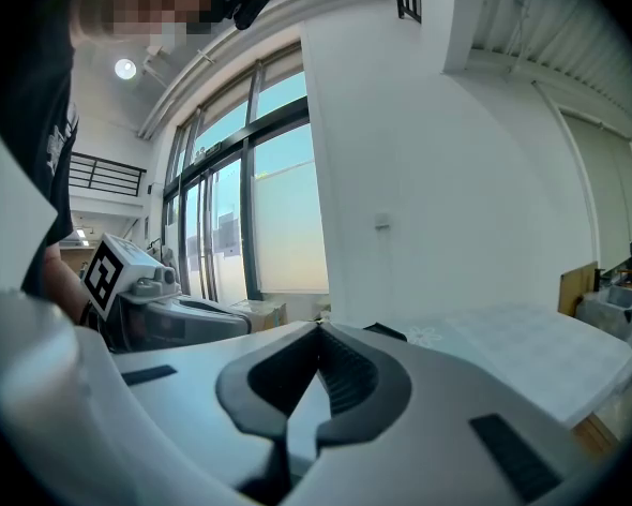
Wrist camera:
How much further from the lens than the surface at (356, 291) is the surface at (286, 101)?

About 0.52 metres further away.

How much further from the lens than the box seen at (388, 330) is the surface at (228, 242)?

About 1.31 metres further away.

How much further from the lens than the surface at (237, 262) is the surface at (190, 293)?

About 0.42 metres further away.

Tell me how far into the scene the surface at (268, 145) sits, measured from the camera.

Approximately 1.58 metres.

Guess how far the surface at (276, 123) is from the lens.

I'd estimate 1.42 metres.

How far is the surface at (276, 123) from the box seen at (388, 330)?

~1.98 metres

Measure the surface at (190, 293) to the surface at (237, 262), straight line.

Around 1.25 metres.

